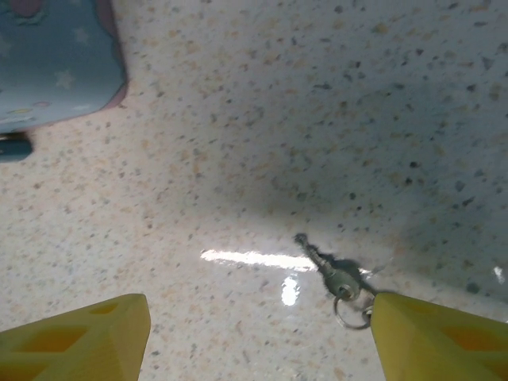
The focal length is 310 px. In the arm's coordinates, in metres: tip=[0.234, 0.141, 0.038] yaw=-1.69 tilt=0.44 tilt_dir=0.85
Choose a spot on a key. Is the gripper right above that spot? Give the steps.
Key: pixel (327, 268)
Going straight down, the gripper lands at: (288, 266)
Offset right in the picture: about 0.015 m
Offset up in the picture: about 0.002 m
Picture right, in the arm's axes = (cos(yaw), sin(yaw)) = (cos(-1.69), sin(-1.69)) = (-0.119, -0.993)
Picture up, in the arm's axes = (-sin(yaw), cos(yaw)) = (0.993, -0.119)
Move = offset right * picture right + offset up * picture up = 0.015 * (-0.119, -0.993) + 0.002 * (0.993, -0.119) = (0.000, -0.015) m
New position = tip + move = (0.234, 0.141) + (0.000, -0.015) = (0.234, 0.126) m
Length of the move = sqrt(0.000^2 + (-0.015)^2) = 0.015 m
Lined up (within 0.02 m)? 0.015 < 0.02, so yes
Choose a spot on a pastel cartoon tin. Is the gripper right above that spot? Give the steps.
Pastel cartoon tin: pixel (55, 63)
Going straight down, the gripper lands at: (288, 266)
Offset right in the picture: about -0.069 m
Offset up in the picture: about 0.075 m
Picture right, in the arm's axes = (cos(yaw), sin(yaw)) = (cos(-1.69), sin(-1.69)) = (-0.119, -0.993)
Picture up, in the arm's axes = (-sin(yaw), cos(yaw)) = (0.993, -0.119)
Move = offset right * picture right + offset up * picture up = -0.069 * (-0.119, -0.993) + 0.075 * (0.993, -0.119) = (0.083, 0.060) m
New position = tip + move = (0.234, 0.141) + (0.083, 0.060) = (0.317, 0.201) m
Length of the move = sqrt(0.083^2 + 0.060^2) = 0.102 m
Lined up (within 0.02 m)? 0.102 >= 0.02, so no
